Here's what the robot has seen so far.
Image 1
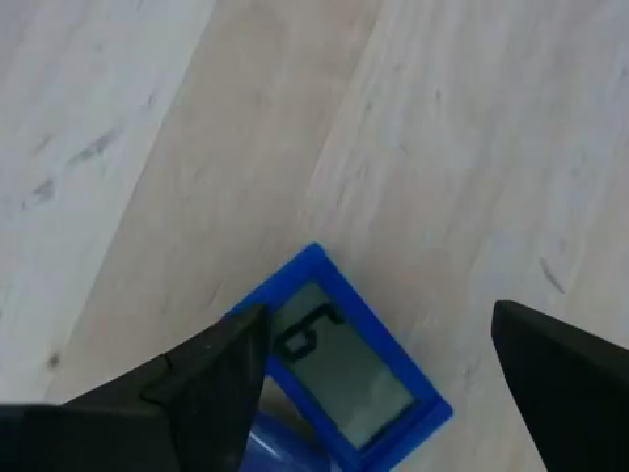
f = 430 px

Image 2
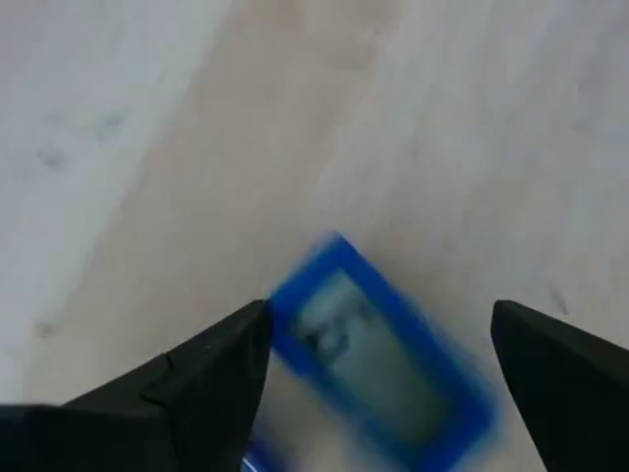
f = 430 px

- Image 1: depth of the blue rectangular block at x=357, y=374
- 11.8 centimeters
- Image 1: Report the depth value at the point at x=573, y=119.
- 13.7 centimeters
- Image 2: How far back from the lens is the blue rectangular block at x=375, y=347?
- 12.1 centimeters
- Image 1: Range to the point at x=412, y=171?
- 13.3 centimeters
